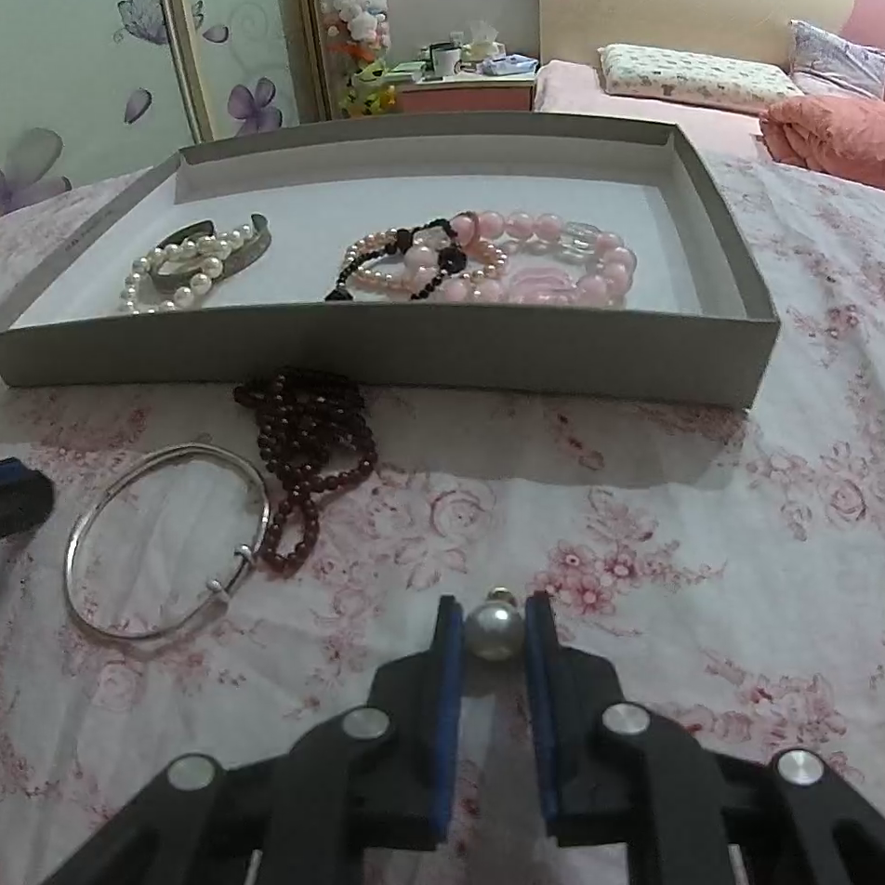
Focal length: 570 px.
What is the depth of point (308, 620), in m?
0.132
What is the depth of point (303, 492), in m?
0.154
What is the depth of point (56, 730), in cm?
10.9
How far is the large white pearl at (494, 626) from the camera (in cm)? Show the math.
Actual size ≈ 1.4 cm
Opposite edges: (494, 599), (494, 660)
Apparent size = 660 − 599 = 61 px
Distance from the camera = focal length × actual size ÷ apparent size = 570 × 1.4 ÷ 61 = 13.1 cm
